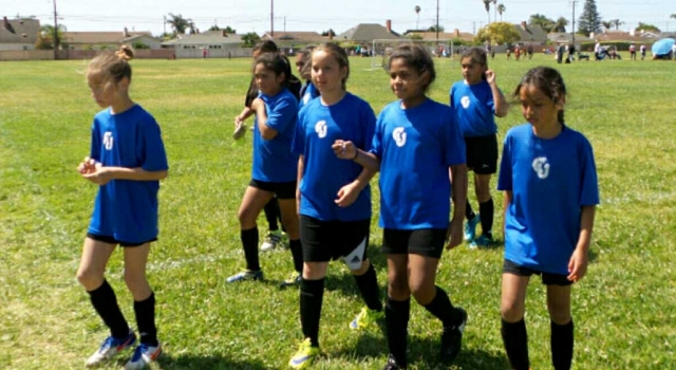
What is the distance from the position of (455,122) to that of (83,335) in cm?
299

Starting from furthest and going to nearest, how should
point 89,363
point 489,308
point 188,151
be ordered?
point 188,151
point 489,308
point 89,363

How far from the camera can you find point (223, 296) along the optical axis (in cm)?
556

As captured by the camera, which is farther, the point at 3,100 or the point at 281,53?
the point at 3,100

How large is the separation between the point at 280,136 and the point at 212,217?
288cm

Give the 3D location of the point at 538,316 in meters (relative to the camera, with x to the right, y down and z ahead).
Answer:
(1.43, 0.94, 4.96)

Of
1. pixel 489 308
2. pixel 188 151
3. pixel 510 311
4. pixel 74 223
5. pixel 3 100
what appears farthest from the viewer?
pixel 3 100

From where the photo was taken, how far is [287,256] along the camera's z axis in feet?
21.9

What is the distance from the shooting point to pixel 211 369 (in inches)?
172

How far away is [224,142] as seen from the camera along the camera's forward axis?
1429cm

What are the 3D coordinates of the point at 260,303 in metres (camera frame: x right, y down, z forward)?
(-0.60, 0.93, 5.40)

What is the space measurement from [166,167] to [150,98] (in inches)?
877

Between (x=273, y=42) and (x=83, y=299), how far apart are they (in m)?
2.82

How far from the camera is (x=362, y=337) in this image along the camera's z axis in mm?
4742

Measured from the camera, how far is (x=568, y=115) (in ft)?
56.9

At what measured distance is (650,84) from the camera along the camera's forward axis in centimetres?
2845

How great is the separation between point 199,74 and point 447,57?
3445cm

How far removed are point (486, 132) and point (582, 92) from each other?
19.2m

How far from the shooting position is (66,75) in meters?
43.1

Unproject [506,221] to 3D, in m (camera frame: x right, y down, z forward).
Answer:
(0.91, 0.20, 3.72)

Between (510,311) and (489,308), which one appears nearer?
(510,311)

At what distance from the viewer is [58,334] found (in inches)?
193
